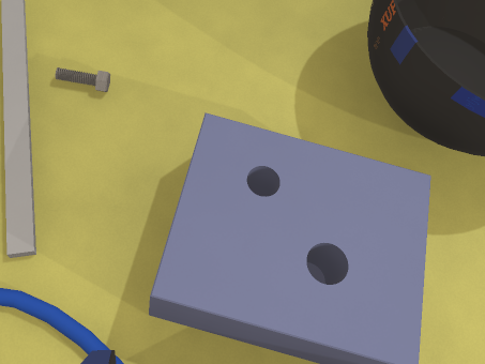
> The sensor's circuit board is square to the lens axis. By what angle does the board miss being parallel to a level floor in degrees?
roughly 26 deg
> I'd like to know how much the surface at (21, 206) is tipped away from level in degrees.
roughly 0 deg
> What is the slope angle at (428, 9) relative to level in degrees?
roughly 50 deg
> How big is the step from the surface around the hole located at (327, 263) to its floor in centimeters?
roughly 2.7 cm
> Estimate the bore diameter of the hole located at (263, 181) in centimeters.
roughly 1.3 cm
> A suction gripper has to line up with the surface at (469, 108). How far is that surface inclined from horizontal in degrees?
roughly 89 deg
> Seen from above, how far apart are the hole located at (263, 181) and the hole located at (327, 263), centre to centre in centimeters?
roughly 3.9 cm
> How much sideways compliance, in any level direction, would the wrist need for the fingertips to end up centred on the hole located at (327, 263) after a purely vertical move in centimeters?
roughly 4.5 cm
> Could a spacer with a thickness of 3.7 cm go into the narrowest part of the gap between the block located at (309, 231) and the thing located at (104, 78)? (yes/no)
yes
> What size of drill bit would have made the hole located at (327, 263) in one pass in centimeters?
roughly 1.6 cm
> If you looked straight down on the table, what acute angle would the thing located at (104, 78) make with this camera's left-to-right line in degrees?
roughly 6 deg
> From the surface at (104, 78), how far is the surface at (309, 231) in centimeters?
roughly 12.1 cm
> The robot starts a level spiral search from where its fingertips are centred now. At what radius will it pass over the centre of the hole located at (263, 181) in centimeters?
roughly 7.1 cm
